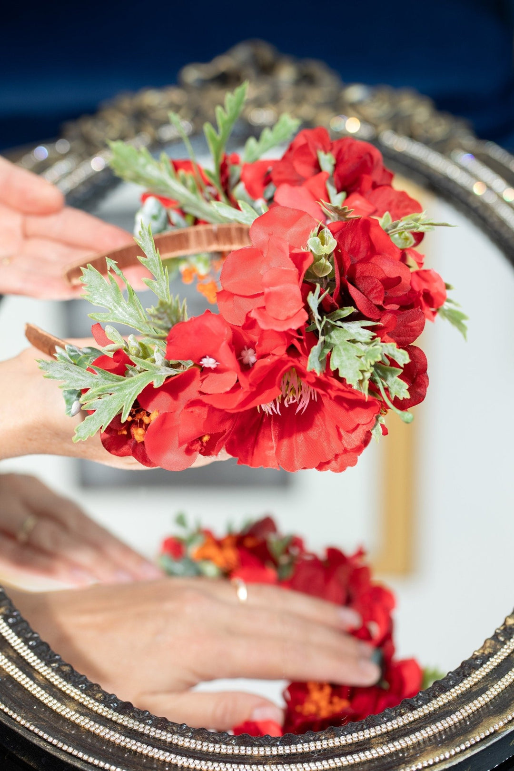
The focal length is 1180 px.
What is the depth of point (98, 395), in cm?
55.2
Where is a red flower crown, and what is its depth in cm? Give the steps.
Position in the image: (270, 315)
Opposite edges: (103, 439), (405, 195)
Size in the image = √((405 - 103)² + (439 - 195)²) = 388 px
Physical size ≈ 18.1 cm
Depth = focal length · physical size / size in the image = 1180 · 18.1 / 388 = 55.0 cm
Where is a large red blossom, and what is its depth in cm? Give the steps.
Position in the image: (301, 420)
Opposite edges: (234, 420), (376, 416)
Size in the image = √((376 - 234)² + (420 - 416)²) = 142 px
Physical size ≈ 6.6 cm
Depth = focal length · physical size / size in the image = 1180 · 6.6 / 142 = 54.8 cm
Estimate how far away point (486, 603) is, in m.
0.630
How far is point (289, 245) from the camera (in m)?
0.537
